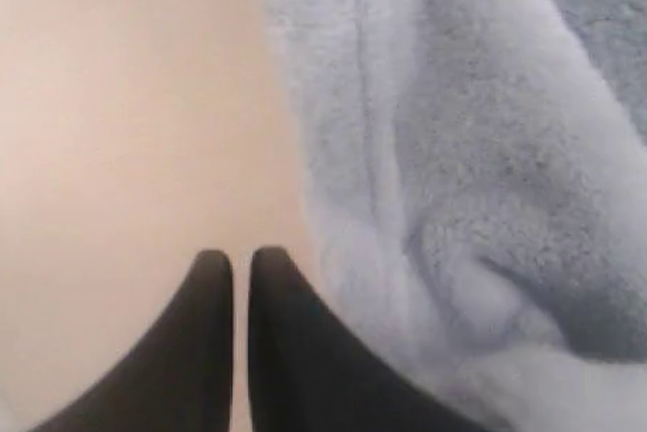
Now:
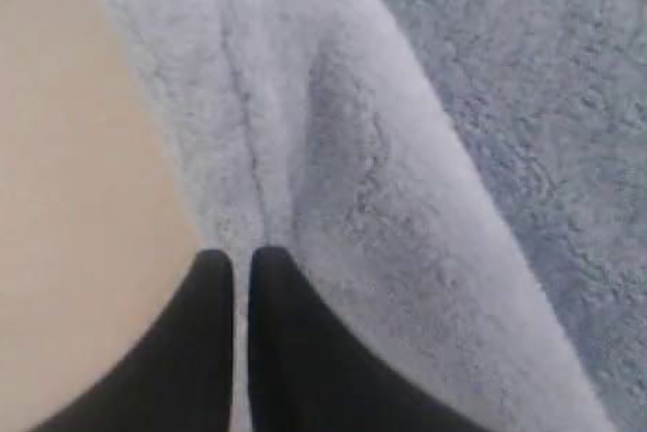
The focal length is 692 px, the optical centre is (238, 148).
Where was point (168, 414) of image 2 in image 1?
on the gripper
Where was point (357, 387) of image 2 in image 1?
on the gripper
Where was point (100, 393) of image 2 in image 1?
on the gripper
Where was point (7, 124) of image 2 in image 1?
[149, 73]
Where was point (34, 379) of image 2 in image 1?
hidden
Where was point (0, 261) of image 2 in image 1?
[152, 193]
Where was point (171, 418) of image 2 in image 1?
on the gripper
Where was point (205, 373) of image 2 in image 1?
on the gripper
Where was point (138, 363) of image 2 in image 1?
on the gripper
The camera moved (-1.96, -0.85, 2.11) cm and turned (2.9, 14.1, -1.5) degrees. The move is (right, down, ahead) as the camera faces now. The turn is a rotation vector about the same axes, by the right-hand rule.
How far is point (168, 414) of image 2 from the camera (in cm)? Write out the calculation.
In image 1: it moves with the camera, so can't triangulate
Depth ≈ 6.7 cm
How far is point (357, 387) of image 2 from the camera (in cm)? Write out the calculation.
In image 1: it moves with the camera, so can't triangulate
Depth ≈ 7.3 cm
